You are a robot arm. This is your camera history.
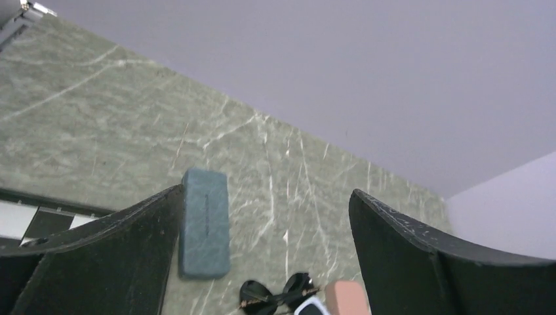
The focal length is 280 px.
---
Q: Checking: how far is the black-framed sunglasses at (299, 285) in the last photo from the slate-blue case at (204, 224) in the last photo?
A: Estimated: 18.7 cm.
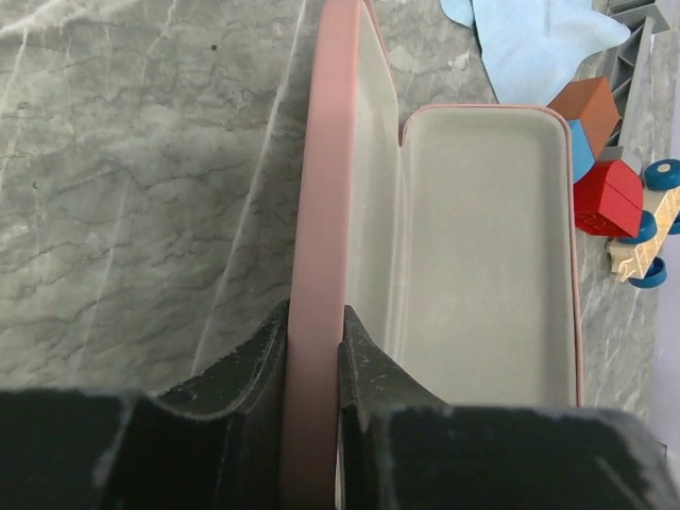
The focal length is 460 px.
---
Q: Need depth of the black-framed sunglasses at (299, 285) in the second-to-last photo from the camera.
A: 45.8 cm from the camera.
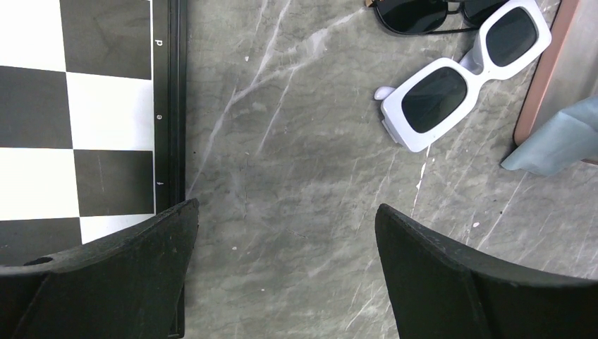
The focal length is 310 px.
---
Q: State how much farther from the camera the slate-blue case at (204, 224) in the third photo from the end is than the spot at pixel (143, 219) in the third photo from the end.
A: I'd say 30.1 cm.
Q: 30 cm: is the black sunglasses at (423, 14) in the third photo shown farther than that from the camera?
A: no
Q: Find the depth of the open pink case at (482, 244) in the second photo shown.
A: The depth is 19.0 cm.
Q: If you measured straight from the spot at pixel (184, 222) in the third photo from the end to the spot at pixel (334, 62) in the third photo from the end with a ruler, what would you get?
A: approx 40.4 cm
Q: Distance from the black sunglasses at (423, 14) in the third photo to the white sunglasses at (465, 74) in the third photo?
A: It comes to 5.0 cm.
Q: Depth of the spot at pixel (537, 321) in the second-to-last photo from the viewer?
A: 17.8 cm or so.
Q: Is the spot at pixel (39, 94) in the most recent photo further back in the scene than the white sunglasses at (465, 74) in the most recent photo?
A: no
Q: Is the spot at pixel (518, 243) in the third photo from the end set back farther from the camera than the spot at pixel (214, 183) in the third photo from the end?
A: yes
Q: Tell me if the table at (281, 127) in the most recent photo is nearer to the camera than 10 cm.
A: no
